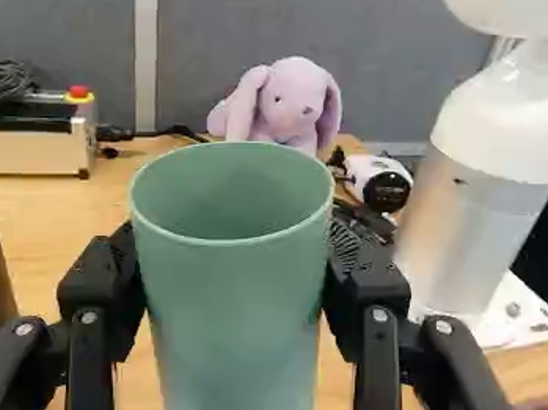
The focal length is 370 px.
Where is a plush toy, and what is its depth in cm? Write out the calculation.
Location: (288, 102)
Edge pixels: (231, 93), (341, 112)
Apparent size = sqrt((341 - 231)^2 + (112 - 93)^2) = 112 px
True size: about 19.8 cm
Depth = focal length * true size / apparent size = 370 * 19.8 / 112 = 65.4 cm
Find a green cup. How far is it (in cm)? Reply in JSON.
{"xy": [231, 217], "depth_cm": 17.2}
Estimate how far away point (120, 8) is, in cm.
70.5
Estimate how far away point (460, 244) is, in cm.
38.0
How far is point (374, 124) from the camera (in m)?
0.944
